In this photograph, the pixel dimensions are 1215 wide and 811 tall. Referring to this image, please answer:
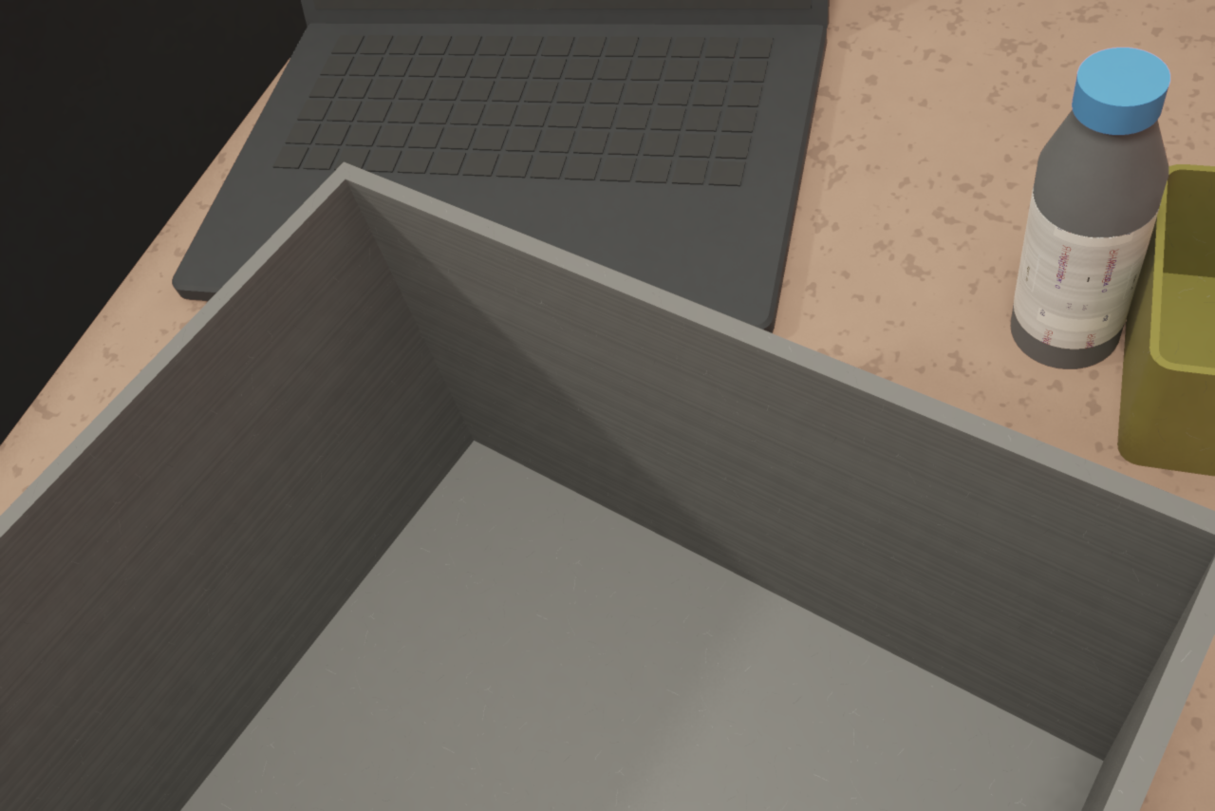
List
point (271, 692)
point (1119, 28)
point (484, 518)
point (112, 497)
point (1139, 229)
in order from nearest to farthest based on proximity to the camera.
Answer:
point (112, 497)
point (1139, 229)
point (271, 692)
point (484, 518)
point (1119, 28)

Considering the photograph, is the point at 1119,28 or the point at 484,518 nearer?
the point at 484,518

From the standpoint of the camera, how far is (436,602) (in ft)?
1.623

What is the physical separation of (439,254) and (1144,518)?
9.33 inches

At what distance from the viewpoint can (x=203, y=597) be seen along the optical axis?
1.395 feet

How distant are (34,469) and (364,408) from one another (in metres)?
0.222

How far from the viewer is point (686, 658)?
46.1 cm

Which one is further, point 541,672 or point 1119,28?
point 1119,28

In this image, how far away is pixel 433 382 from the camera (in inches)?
19.43

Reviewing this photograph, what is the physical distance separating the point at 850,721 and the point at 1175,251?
0.832 feet

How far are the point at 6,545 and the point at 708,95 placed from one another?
0.418m

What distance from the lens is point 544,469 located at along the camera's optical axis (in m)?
0.514

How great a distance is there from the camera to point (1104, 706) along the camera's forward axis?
38.0 centimetres

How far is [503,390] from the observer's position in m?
0.470

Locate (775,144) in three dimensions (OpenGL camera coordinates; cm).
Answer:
(8.6, 13.2, -59.9)

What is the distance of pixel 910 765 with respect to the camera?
1.390 feet

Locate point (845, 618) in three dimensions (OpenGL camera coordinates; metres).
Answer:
(0.091, -0.081, -0.448)

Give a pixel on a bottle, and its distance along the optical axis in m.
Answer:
(1093, 212), 0.431 m
